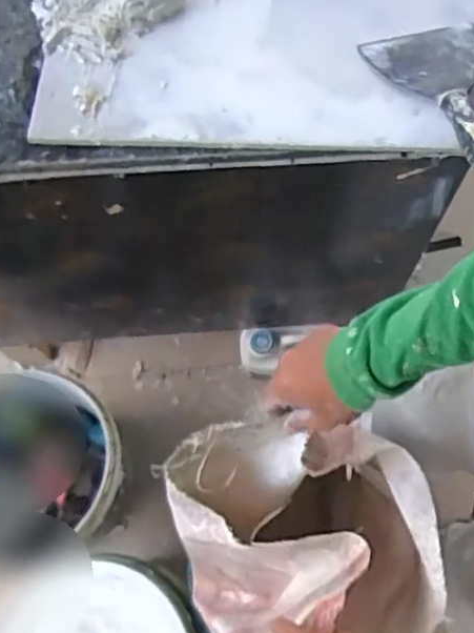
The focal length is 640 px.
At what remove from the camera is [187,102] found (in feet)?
2.21

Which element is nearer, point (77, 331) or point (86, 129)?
point (86, 129)

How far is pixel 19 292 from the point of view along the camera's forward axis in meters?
0.99

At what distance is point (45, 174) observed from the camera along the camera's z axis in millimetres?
680

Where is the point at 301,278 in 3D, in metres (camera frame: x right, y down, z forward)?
(0.103, -0.062, 1.013)

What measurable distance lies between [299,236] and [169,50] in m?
0.30

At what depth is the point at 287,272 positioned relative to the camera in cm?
98.4

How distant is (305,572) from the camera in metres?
0.71

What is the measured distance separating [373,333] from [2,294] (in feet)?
2.20

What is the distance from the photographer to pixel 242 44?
0.71 metres

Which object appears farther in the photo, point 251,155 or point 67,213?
point 67,213

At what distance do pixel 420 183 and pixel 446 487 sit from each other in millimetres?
693

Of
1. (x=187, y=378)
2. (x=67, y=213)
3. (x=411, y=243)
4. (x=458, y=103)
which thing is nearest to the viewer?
(x=458, y=103)

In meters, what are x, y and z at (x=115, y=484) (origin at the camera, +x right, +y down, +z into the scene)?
(-0.191, 0.261, 1.086)

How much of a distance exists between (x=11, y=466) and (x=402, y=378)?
0.86 meters

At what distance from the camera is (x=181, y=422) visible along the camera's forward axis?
4.530 ft

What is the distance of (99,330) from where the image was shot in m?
1.17

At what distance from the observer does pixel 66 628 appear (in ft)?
3.16

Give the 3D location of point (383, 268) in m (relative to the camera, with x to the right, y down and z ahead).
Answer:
(0.225, -0.074, 0.968)

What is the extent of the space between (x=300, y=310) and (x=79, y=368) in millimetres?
510

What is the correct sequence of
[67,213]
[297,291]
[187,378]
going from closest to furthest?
[67,213], [297,291], [187,378]

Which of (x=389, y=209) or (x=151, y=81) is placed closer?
(x=151, y=81)

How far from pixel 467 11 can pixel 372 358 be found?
48.3 cm
